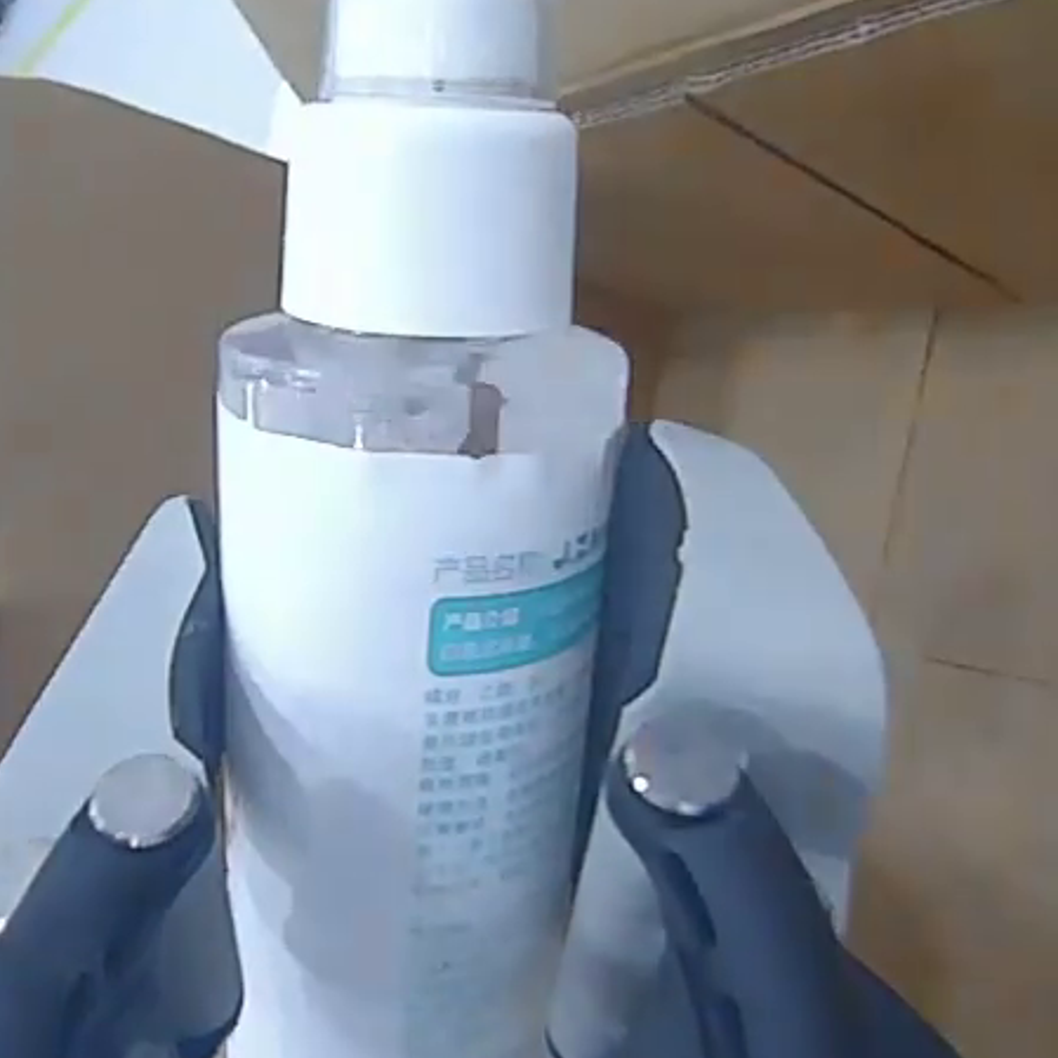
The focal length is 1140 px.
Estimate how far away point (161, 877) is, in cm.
8.3
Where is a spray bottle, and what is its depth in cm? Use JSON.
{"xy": [420, 427], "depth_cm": 9.9}
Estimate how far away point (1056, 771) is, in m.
0.30
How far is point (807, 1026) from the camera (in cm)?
7.0
